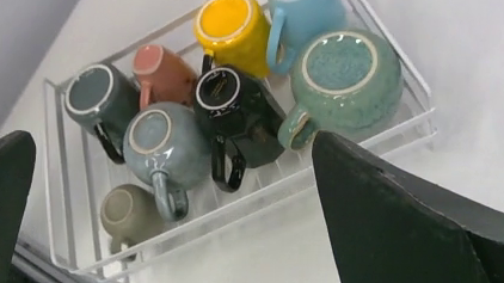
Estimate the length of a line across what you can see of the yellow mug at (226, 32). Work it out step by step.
True span ≈ 8.4 cm
Edges: (194, 32), (267, 34)
Span in the image = √((267 − 194)² + (34 − 32)²) = 73 px
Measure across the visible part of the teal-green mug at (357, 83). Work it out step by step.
True span ≈ 10.4 cm
Edges: (292, 94), (402, 77)
Span in the image = √((402 − 292)² + (94 − 77)²) = 111 px
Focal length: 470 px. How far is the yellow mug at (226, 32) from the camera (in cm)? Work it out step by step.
Distance = focal length × true span ÷ span in the image = 470 × 8.4 ÷ 73 = 54.1 cm
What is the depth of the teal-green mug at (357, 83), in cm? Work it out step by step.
Distance = focal length × true span ÷ span in the image = 470 × 10.4 ÷ 111 = 44.0 cm
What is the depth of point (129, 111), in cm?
58.5
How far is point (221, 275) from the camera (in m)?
0.528
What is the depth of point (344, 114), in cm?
44.0
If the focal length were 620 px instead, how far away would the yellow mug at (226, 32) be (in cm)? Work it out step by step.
Distance = focal length × true span ÷ span in the image = 620 × 8.4 ÷ 73 = 71.3 cm
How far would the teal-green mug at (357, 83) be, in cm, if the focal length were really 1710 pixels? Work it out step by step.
Distance = focal length × true span ÷ span in the image = 1710 × 10.4 ÷ 111 = 160.2 cm
